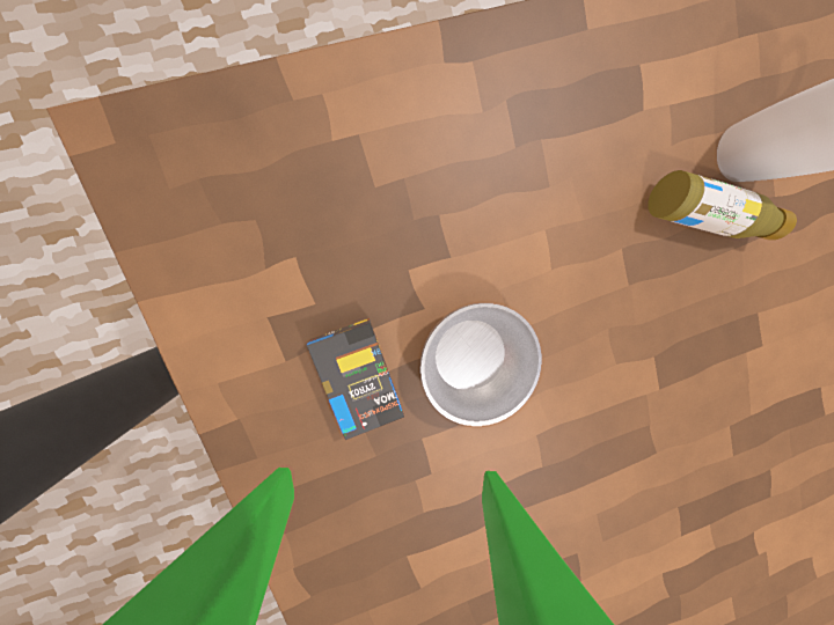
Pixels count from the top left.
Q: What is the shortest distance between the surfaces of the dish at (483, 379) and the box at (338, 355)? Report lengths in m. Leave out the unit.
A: 0.025
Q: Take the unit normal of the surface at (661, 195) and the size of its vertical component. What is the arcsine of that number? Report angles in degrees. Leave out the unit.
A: 0
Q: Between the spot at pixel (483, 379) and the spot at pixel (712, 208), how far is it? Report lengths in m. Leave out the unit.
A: 0.255
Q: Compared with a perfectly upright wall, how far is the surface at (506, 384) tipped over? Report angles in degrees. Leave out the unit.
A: 36
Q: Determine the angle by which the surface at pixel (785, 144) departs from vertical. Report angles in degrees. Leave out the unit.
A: 3
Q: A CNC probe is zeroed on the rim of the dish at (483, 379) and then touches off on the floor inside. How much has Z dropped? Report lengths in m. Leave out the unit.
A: 0.034
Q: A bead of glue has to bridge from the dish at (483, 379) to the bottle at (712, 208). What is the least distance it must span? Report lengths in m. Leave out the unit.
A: 0.165
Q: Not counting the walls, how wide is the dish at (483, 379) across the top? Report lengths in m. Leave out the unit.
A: 0.103
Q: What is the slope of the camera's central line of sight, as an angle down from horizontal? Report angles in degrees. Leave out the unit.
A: 77
